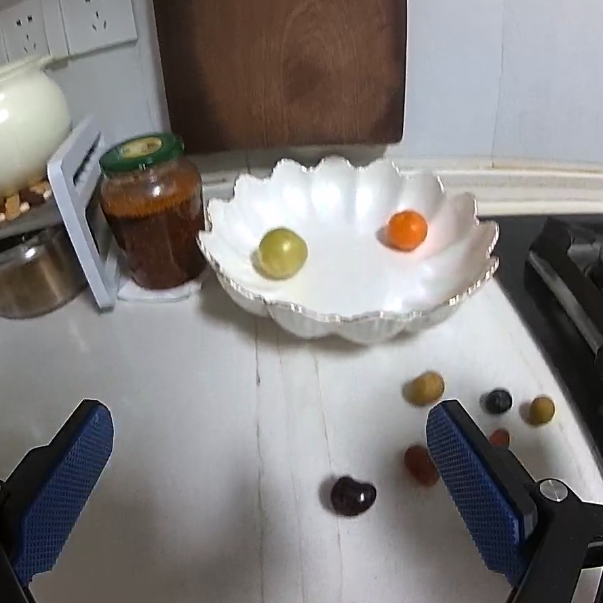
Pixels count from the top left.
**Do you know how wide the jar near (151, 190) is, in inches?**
approx. 3.7 in

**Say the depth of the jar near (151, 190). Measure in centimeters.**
approx. 36.0 cm

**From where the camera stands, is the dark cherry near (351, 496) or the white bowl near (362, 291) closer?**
the dark cherry

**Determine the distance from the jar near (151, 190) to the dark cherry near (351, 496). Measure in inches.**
approx. 11.7 in

